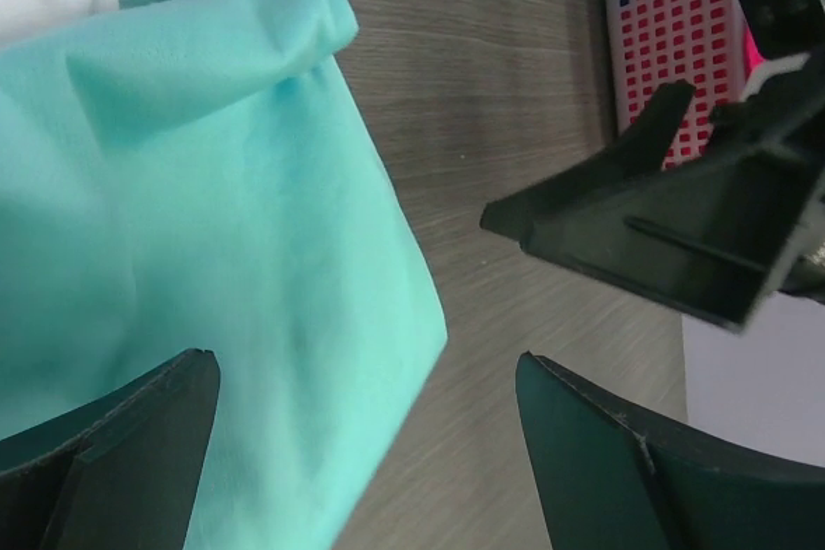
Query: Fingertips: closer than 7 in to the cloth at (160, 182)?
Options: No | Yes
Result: Yes
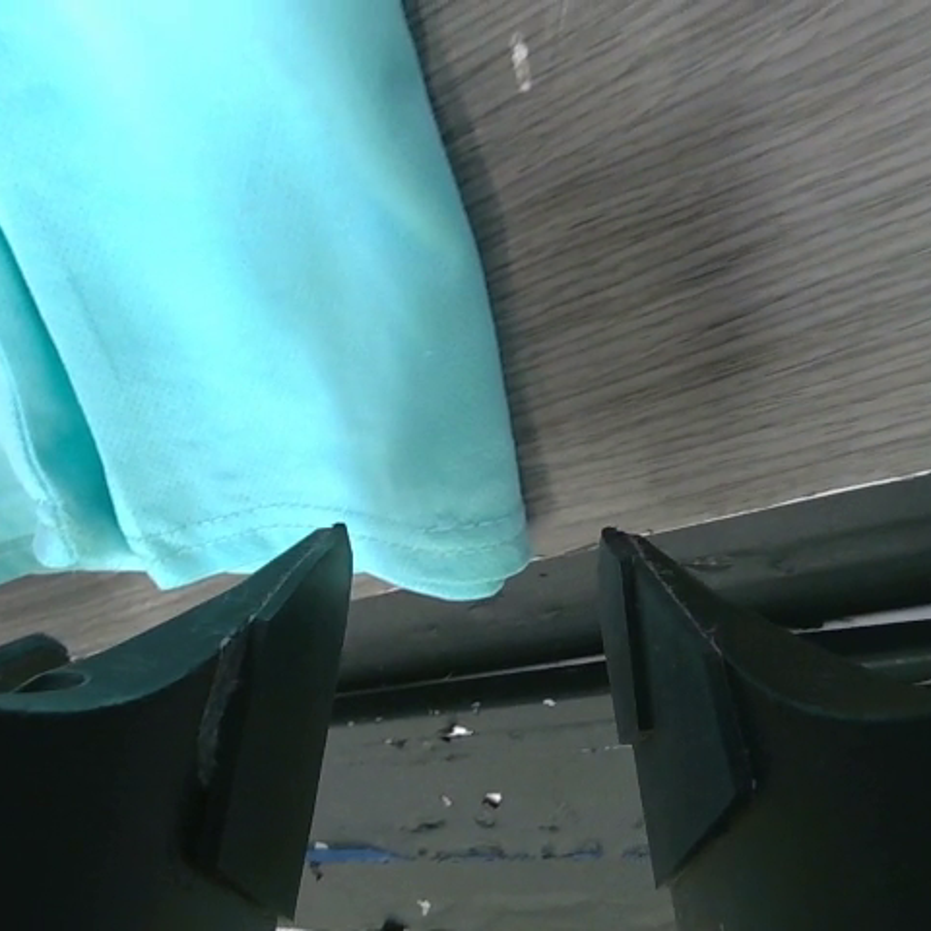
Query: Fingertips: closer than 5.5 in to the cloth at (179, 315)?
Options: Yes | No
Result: Yes
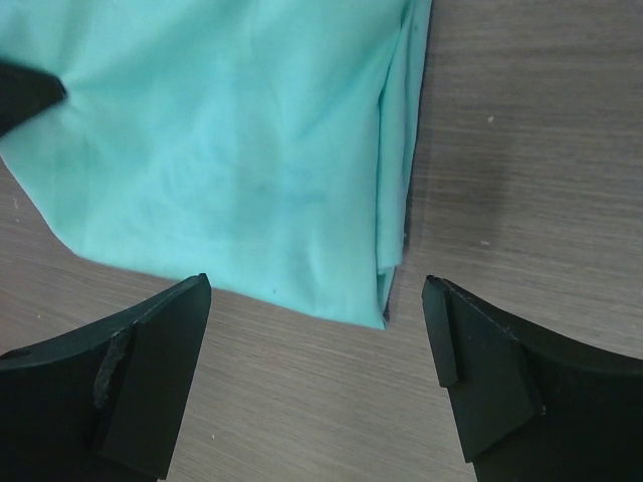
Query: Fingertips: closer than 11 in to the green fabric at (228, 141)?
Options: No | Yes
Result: Yes
